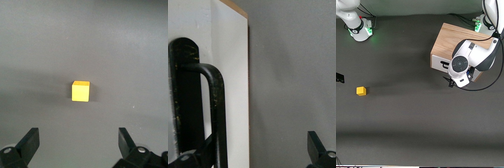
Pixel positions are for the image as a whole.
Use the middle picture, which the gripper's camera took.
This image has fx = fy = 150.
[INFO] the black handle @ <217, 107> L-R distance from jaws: left by 3.3 cm
